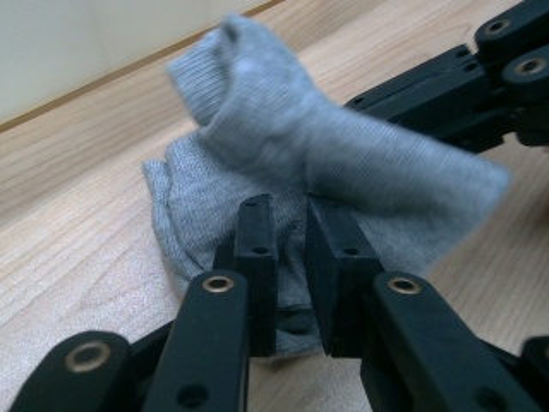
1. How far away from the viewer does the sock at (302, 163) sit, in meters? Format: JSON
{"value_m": 0.092}
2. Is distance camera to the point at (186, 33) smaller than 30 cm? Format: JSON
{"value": true}
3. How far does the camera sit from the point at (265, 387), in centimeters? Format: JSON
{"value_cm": 9.9}
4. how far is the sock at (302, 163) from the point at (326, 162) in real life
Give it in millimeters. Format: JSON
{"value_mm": 7}
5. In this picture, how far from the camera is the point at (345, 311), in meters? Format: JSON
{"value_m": 0.074}
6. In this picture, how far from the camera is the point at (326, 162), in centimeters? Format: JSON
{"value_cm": 8.8}
